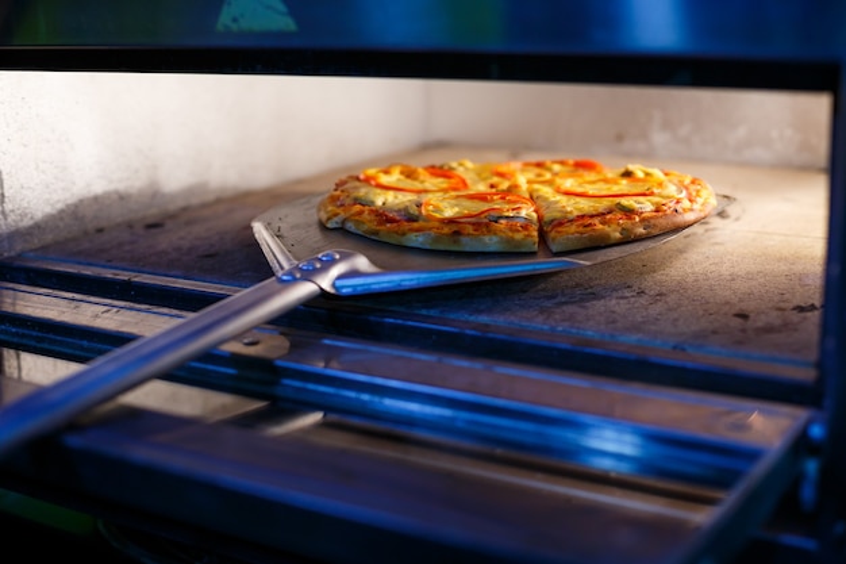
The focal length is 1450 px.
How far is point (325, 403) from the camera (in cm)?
84.3
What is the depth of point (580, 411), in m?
0.79
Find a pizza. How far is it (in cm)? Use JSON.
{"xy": [515, 204], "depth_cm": 106.9}
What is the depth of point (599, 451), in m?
0.78
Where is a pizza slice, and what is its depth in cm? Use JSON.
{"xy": [434, 207], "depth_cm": 106.7}
